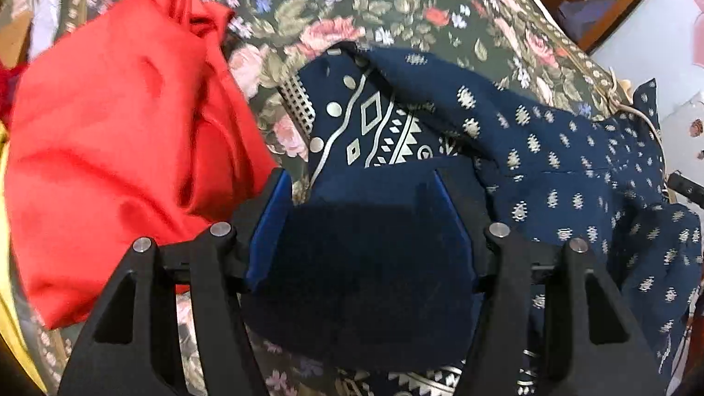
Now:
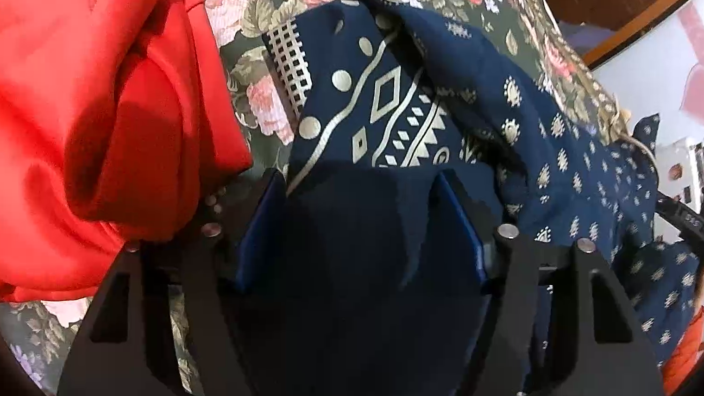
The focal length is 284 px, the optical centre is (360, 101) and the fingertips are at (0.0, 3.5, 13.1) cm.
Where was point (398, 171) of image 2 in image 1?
[384, 167]
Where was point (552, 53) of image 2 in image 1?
[536, 45]
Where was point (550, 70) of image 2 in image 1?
[534, 61]
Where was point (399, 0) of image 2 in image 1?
[373, 40]
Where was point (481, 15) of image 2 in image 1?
[448, 33]
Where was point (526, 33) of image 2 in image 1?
[498, 36]
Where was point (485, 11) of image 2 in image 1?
[452, 29]
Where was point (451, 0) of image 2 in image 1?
[418, 29]
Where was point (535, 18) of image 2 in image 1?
[513, 17]
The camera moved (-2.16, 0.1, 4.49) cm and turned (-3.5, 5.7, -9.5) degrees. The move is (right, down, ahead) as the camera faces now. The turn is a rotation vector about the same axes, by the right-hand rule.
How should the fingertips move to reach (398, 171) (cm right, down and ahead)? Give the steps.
Same point in image 1: (384, 167)
Lens distortion: small
With the camera's turn undone = (384, 167) rotated by (3.5, -5.7, 9.5) degrees = (346, 150)
Shift in x = 346 - 398 = -52 px
Pixels from centre = 346 - 360 = -14 px
Depth = (focal length × move right - pixels from centre × move ahead) / shift = (284 × (-2.16) - (-14) × 4.49) / (-52) = (-613.44 - (-62.86)) / (-52) = -550.58 / (-52) = 10.6 cm
Right of the camera = (x - centre x) × depth / focal length = (398 - 360) × 10.6 / 284 = 1.4 cm
Down from the camera = (y - centre y) × depth / focal length = (171 - 101) × 10.6 / 284 = 2.6 cm
Offset = (right, down, depth) - fingertips = (1.4, 2.6, 10.6) - (0.0, 3.5, 13.1) = (1.4, -0.9, -2.5) cm
If I closed now, would that point be between the fingertips? maybe
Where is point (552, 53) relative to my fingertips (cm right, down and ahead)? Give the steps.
Same point in image 1: (536, 45)
Lens distortion: too large to triangulate
Depth ≈ 26.1 cm
Right of the camera ≈ 21.3 cm
Down from the camera ≈ -5.3 cm
Offset = (right, down, depth) - fingertips = (21.3, -5.3, 26.1) - (0.0, 3.5, 13.1) = (21.3, -8.8, 13.0) cm
If I closed now, would that point be between the fingertips? no
